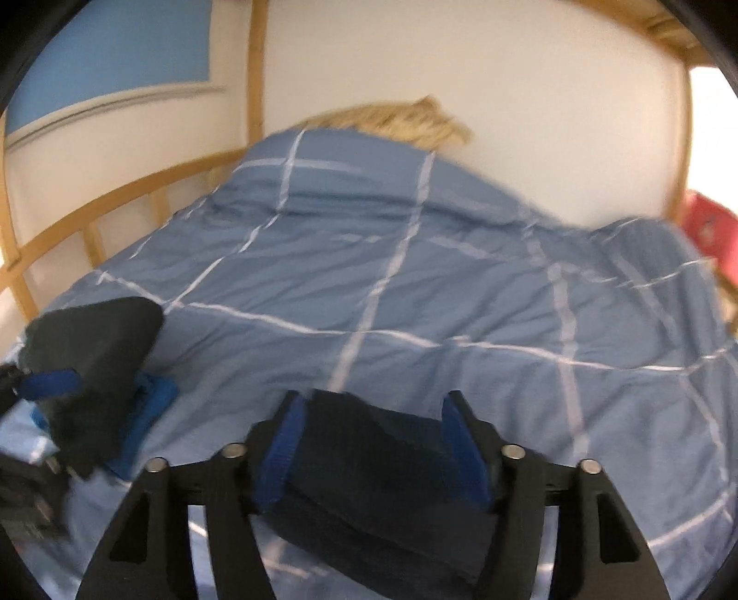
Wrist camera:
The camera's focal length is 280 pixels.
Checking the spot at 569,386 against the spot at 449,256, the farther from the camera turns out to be the spot at 449,256.
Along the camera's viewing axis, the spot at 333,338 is 35.7 centimetres out.
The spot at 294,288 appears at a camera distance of 42.3 centimetres.
